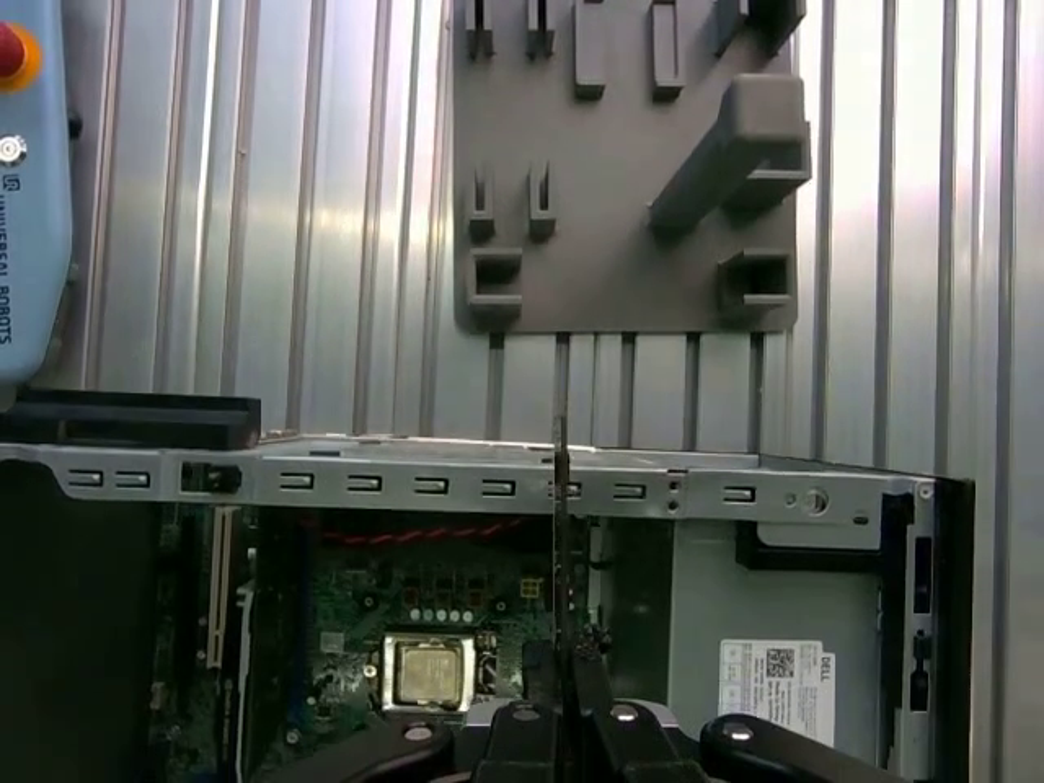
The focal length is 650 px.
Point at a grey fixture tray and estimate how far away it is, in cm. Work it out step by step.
Location: (632, 131)
Opposite edges: (454, 166), (809, 166)
Apparent size = 809 - 454 = 355 px
True size ≈ 20.2 cm
Depth = focal length × true size / apparent size = 650 × 20.2 / 355 = 37.0 cm
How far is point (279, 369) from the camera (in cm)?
38.2
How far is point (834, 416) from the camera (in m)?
0.40
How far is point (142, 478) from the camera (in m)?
0.21
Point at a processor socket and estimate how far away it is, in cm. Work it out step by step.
Location: (426, 667)
Opposite edges: (382, 671), (474, 673)
Apparent size = √((474 - 382)² + (673 - 671)²) = 92 px
True size ≈ 5.1 cm
Depth = focal length × true size / apparent size = 650 × 5.1 / 92 = 36.0 cm
